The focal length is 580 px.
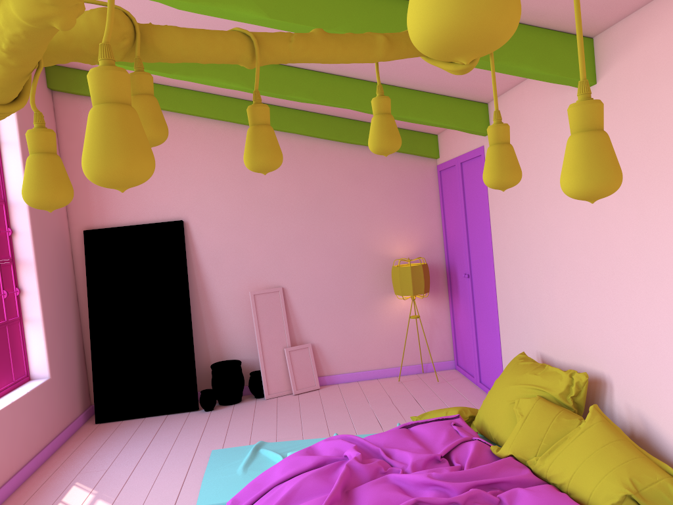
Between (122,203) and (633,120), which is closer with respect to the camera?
(633,120)

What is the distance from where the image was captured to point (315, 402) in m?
6.55

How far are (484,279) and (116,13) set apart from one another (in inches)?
203

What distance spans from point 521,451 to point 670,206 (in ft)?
5.55

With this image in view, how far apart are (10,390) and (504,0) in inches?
240

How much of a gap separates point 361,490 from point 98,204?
16.4 feet

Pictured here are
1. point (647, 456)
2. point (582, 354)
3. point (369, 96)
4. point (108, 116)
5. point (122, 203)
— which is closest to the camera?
point (108, 116)

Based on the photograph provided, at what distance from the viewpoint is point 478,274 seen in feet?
20.4

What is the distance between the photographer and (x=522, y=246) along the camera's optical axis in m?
4.95

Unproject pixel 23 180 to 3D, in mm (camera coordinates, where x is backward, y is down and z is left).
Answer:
(-1230, -166, 659)

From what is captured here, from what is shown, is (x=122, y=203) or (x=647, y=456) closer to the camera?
(x=647, y=456)

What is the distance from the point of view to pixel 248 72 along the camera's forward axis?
16.9 feet

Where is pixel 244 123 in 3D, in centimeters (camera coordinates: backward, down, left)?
(-690, -161, 109)

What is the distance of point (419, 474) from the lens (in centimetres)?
338

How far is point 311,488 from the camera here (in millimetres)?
3523

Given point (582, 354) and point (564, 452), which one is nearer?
point (564, 452)

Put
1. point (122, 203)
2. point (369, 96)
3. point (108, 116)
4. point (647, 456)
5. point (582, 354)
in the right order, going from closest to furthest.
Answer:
point (108, 116) < point (647, 456) < point (582, 354) < point (369, 96) < point (122, 203)

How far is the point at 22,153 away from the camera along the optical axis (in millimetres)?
5815

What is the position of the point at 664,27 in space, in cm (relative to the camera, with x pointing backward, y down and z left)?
(-293, -117, -165)

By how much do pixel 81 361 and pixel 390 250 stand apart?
390cm

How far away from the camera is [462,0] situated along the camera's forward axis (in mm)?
483

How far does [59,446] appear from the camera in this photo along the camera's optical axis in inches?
232

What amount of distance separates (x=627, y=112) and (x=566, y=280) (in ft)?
4.43
